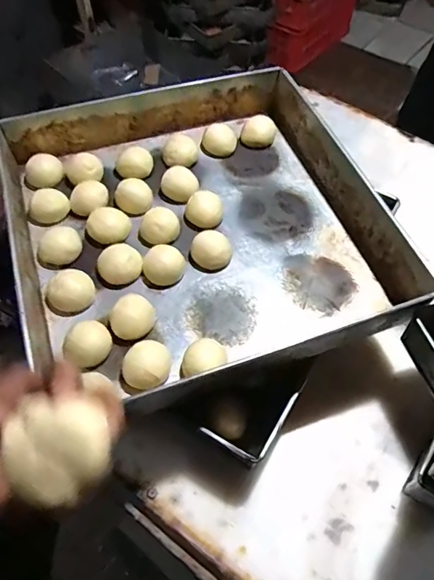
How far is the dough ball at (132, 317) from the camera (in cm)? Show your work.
Edge pixels: (132, 293), (132, 341)
Real span: about 5.3 cm
Apparent span = 341 - 293 = 48 px
Focal length: about 450 px
Depth = focal length * real span / apparent span = 450 * 5.3 / 48 = 49.7 cm
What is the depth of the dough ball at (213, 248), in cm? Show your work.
Edge pixels: (189, 251), (232, 251)
Real span: about 5.3 cm
Apparent span = 232 - 189 = 43 px
Depth = focal length * real span / apparent span = 450 * 5.3 / 43 = 55.5 cm
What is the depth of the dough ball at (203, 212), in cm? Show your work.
Edge pixels: (204, 190), (204, 229)
Real span: about 5.1 cm
Apparent span = 229 - 190 = 39 px
Depth = focal length * real span / apparent span = 450 * 5.1 / 39 = 58.8 cm
